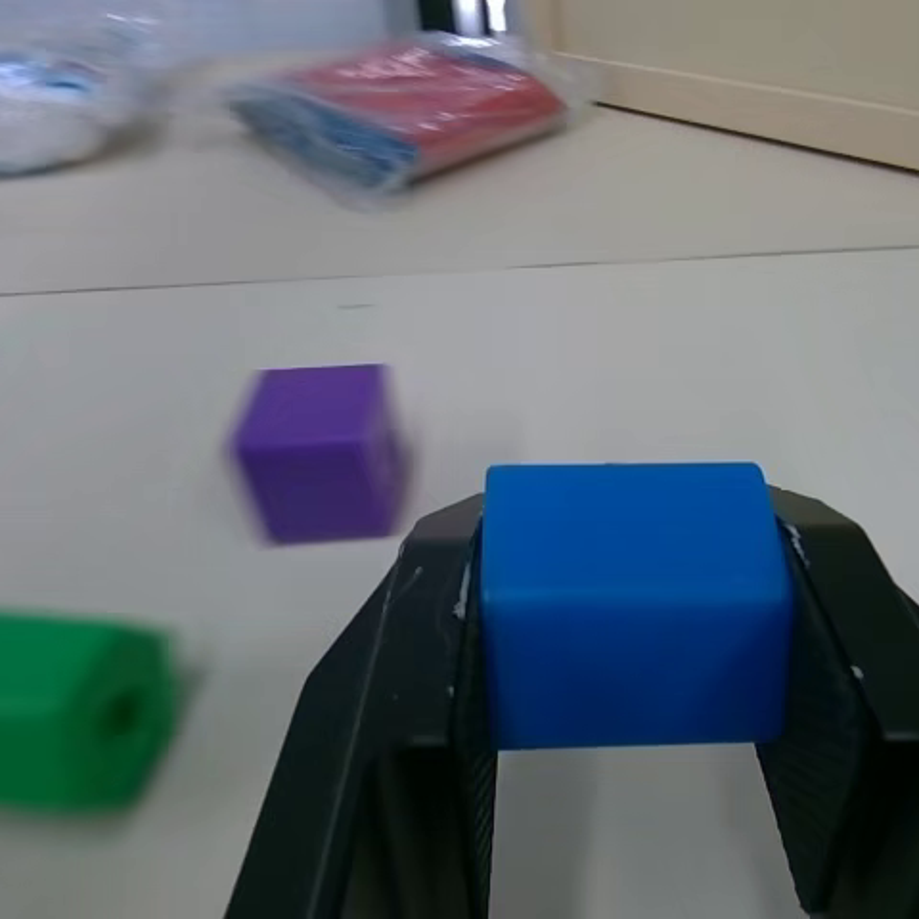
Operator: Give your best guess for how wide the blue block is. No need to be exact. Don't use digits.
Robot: three centimetres
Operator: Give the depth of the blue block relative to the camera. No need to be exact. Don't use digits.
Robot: seven centimetres
